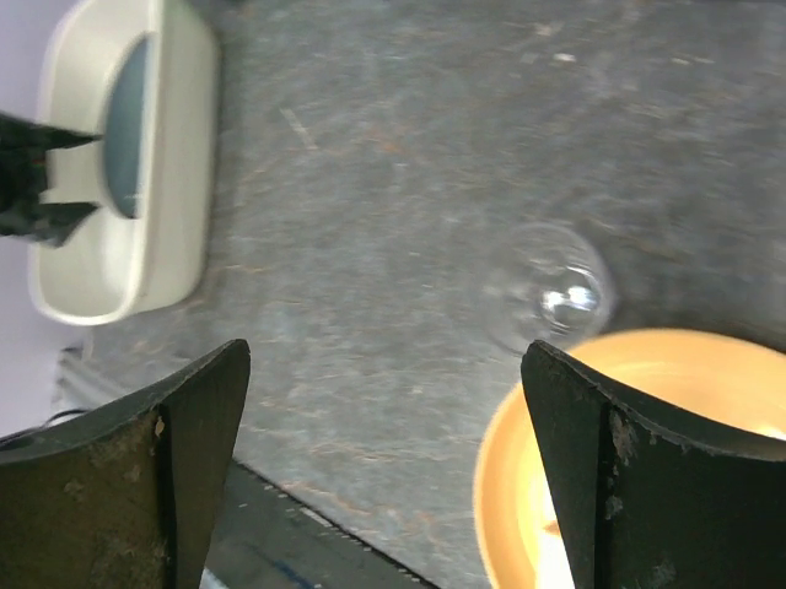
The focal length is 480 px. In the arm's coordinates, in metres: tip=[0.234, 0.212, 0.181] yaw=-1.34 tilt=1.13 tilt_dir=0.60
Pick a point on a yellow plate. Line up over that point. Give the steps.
Yellow plate: at (725, 379)
Going straight down, the gripper lands at: (557, 352)
Gap right in the picture ~ 0.082 m
Gap up in the picture ~ -0.014 m
Picture right, in the arm's axes = (cos(yaw), sin(yaw)) = (cos(-1.34), sin(-1.34)) = (0.229, -0.973)
Picture up, in the arm's axes = (-sin(yaw), cos(yaw)) = (0.973, 0.229)
Move = gap right * picture right + gap up * picture up = 0.082 * (0.229, -0.973) + (-0.014) * (0.973, 0.229) = (0.005, -0.083) m
New position = tip + move = (0.234, 0.212) + (0.005, -0.083) = (0.239, 0.129) m
Length of the move = sqrt(0.005**2 + (-0.083)**2) = 0.083 m
Already lined up (within 0.02 m)? 0.083 >= 0.02, so no
